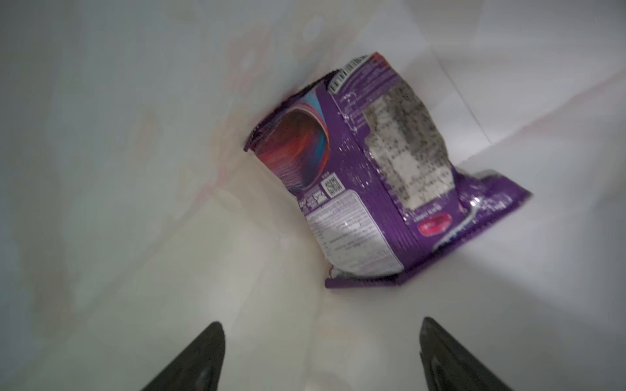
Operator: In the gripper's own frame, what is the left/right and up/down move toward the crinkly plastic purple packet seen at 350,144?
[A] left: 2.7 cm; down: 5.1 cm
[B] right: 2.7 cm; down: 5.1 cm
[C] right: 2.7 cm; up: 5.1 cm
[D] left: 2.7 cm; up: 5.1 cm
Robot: C
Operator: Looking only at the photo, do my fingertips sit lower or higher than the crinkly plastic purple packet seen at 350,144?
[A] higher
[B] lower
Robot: B
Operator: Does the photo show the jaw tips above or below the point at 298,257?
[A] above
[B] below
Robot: B
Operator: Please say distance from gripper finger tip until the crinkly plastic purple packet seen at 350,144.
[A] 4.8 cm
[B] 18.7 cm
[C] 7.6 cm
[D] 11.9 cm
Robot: D
